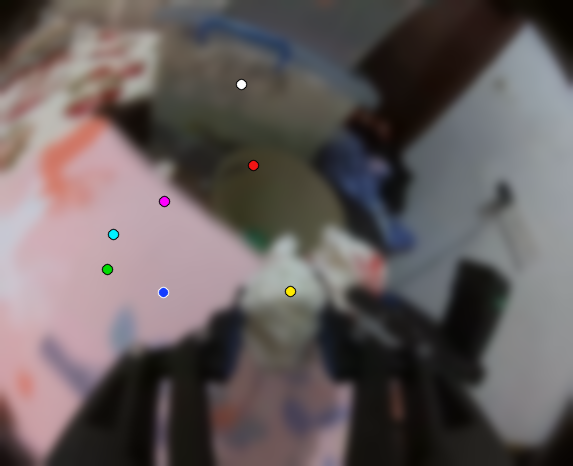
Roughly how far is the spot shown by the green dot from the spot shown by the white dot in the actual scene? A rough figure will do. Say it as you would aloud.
thirty-four centimetres

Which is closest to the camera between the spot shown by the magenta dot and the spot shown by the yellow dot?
the spot shown by the yellow dot

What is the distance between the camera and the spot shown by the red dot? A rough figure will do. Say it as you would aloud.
thirty-six centimetres

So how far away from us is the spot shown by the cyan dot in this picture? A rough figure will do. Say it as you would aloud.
seventeen centimetres

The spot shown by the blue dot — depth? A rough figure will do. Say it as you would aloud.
seventeen centimetres

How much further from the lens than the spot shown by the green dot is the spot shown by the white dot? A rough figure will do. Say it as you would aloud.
fifteen centimetres

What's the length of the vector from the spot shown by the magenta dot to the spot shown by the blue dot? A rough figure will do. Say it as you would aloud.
ten centimetres

